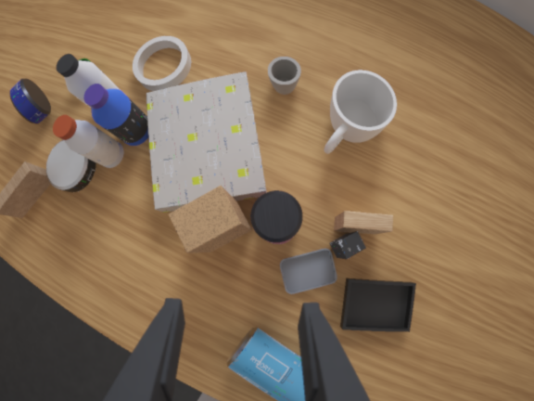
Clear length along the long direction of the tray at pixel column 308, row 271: 6.9 centimeters
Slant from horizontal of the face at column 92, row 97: 0°
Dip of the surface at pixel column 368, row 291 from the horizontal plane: 0°
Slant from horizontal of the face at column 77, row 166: 1°
